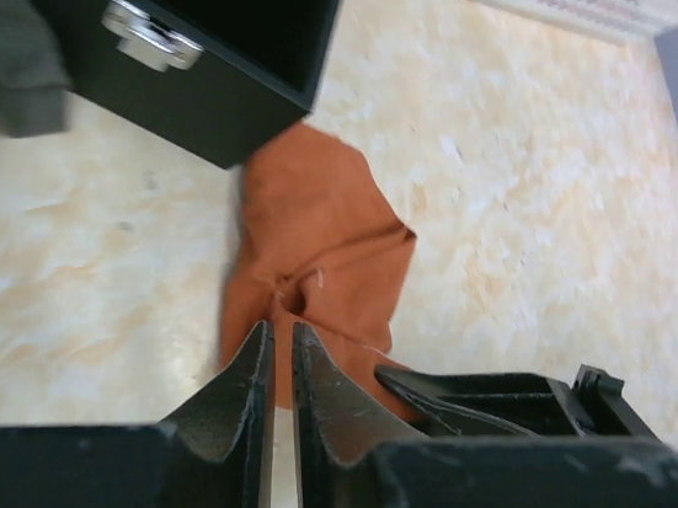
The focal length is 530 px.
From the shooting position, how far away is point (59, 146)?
0.717 feet

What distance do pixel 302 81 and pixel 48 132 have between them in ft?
0.359

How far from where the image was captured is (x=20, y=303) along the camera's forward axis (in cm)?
19.9

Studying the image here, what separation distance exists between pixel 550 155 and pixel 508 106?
58 mm

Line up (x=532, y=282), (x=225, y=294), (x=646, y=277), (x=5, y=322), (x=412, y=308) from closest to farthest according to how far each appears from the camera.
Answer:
(x=5, y=322), (x=225, y=294), (x=412, y=308), (x=532, y=282), (x=646, y=277)

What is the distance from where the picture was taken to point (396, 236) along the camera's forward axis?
31.6 cm

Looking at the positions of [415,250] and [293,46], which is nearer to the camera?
[293,46]

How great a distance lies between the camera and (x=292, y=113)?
212 millimetres

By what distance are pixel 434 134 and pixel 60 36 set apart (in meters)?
0.247

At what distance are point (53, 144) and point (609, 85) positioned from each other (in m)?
0.511

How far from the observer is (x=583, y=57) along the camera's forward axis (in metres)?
0.518

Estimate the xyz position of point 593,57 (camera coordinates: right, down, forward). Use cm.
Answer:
(23.9, -18.6, 53.1)

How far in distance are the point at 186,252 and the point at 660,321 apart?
0.461 m

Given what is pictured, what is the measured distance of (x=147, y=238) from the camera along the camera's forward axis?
235mm

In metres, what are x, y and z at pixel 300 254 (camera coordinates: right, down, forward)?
(-0.020, 0.000, 0.275)

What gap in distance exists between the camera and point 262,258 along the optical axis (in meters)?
0.259

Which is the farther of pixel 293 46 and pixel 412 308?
pixel 412 308

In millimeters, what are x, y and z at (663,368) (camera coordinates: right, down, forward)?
(292, 104, 507)

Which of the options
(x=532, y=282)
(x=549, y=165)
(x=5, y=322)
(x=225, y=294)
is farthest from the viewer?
(x=549, y=165)

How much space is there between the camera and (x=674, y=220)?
0.575m

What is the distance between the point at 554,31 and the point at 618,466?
533mm

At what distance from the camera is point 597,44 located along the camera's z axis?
1.772 feet

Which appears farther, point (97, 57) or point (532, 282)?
point (532, 282)
